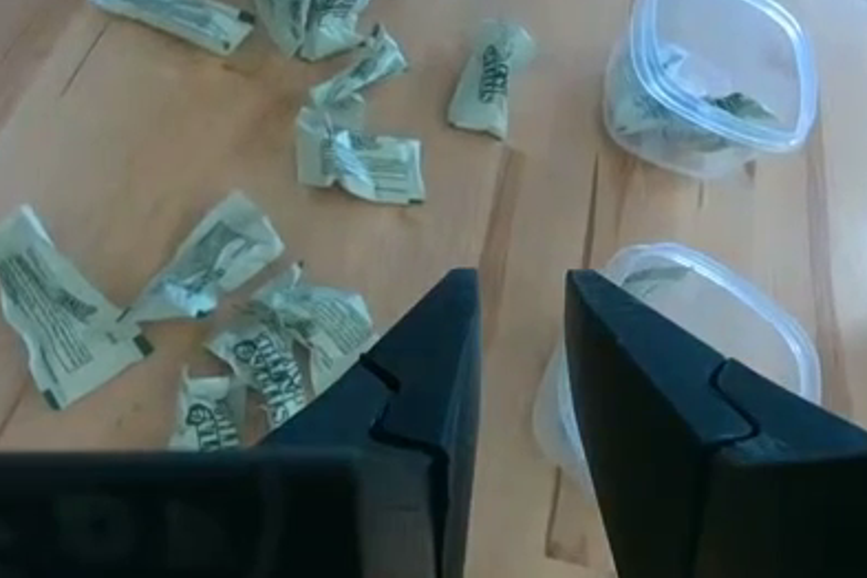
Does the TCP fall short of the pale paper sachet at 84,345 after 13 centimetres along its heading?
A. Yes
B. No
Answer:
B
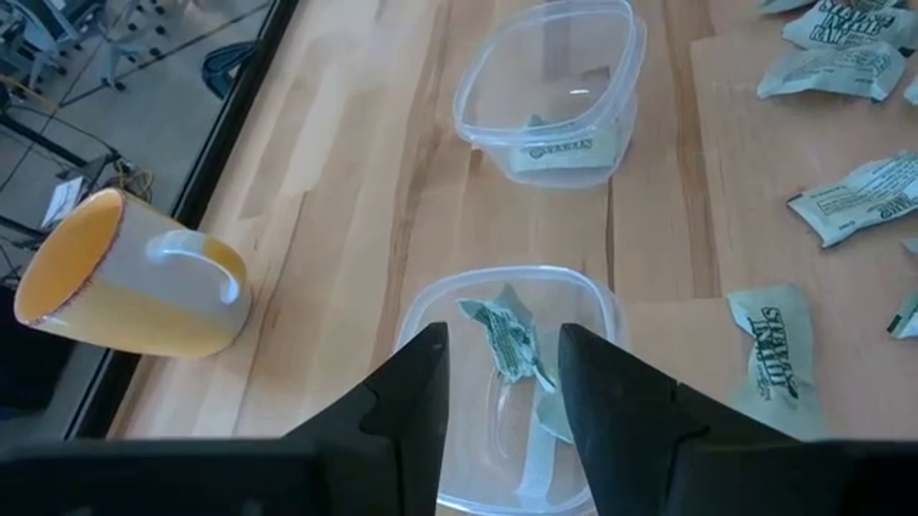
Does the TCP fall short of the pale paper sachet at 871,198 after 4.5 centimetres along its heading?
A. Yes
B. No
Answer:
A
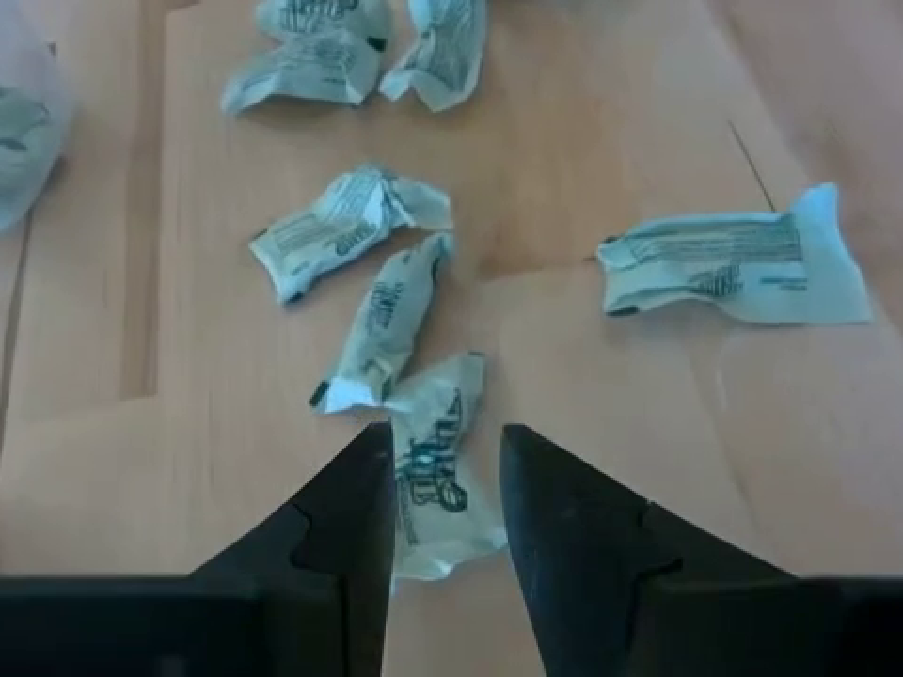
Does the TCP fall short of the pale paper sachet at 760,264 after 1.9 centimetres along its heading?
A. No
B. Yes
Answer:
B
